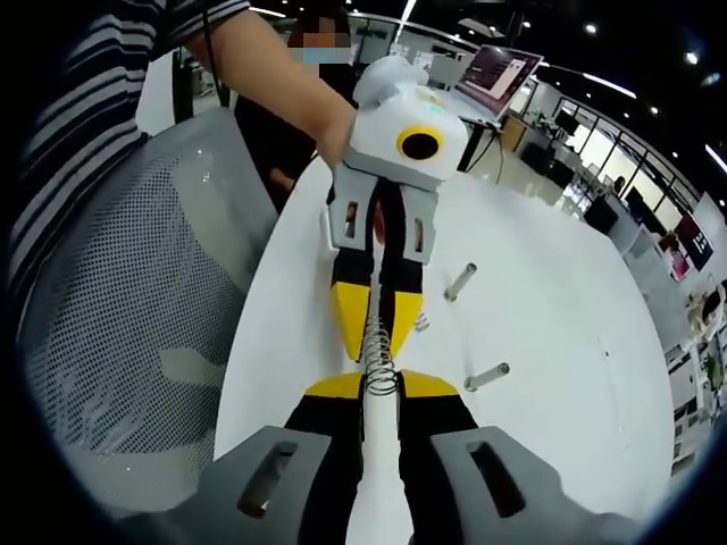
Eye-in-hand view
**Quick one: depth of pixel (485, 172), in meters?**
It's 2.795 m away.

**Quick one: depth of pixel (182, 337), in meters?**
It's 0.160 m away.

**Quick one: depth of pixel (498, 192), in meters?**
It's 0.533 m away.

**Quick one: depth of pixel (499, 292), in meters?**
It's 0.308 m away.

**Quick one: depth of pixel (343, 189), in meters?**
It's 0.154 m away.

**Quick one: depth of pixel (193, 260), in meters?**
It's 0.179 m away.

